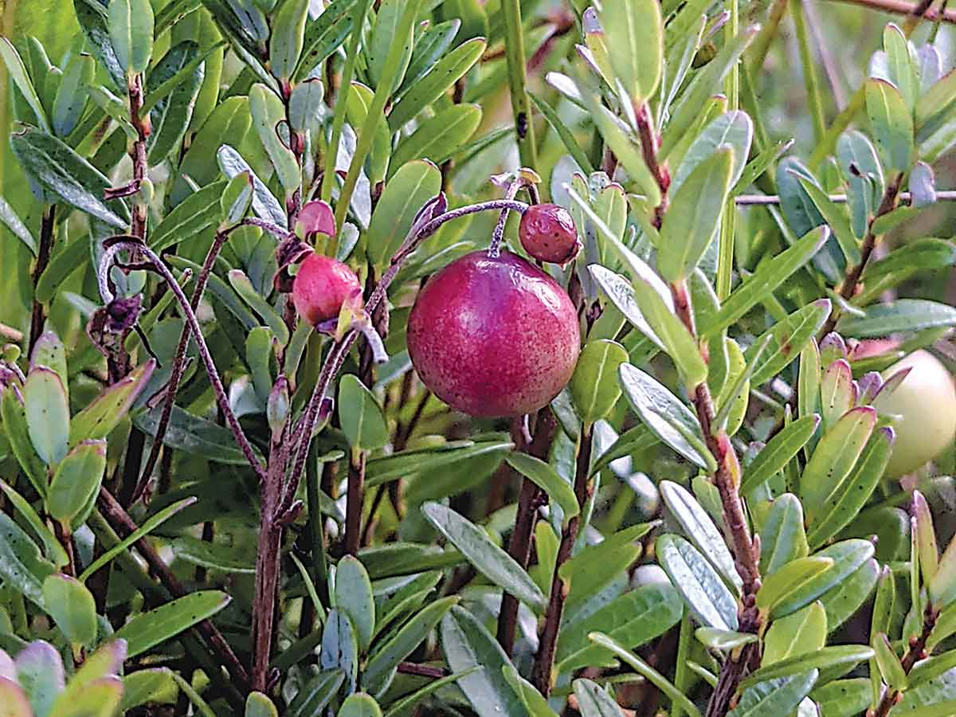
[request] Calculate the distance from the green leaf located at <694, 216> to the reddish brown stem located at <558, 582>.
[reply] 4.5 centimeters
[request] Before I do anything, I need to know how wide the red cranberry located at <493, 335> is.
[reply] 1.4 centimeters
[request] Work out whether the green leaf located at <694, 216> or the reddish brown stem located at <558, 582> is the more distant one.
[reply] the reddish brown stem
